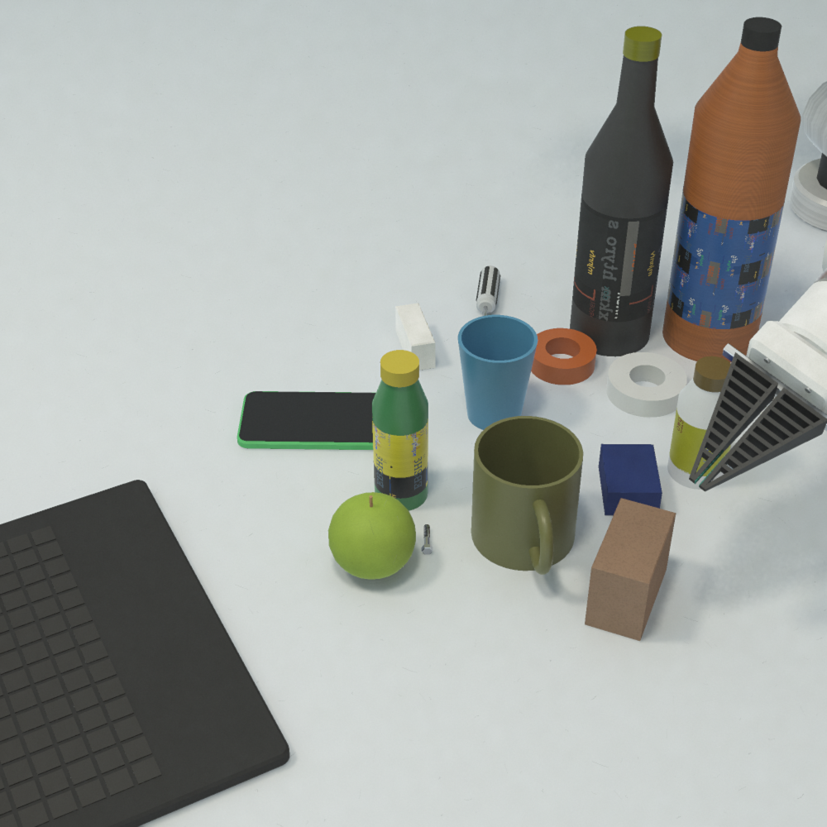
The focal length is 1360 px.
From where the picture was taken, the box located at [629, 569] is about 97 centimeters away.
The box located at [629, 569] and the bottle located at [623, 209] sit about 35 centimeters from each other.
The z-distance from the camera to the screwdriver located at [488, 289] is 132 centimeters.
